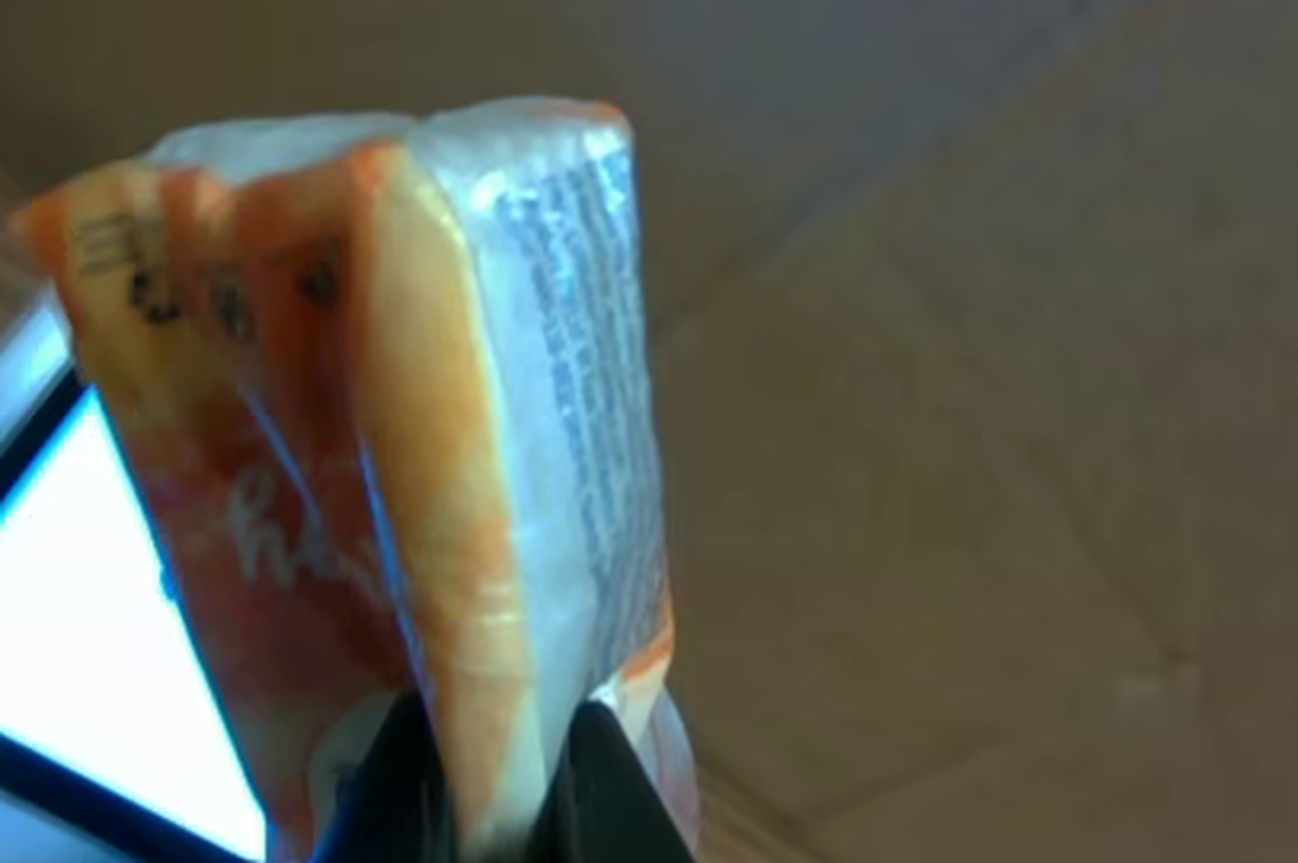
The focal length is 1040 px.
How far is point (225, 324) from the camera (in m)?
0.080
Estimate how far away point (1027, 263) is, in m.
0.204
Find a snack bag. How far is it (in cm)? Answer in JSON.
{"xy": [346, 282], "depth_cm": 7.2}
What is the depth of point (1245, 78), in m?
0.175
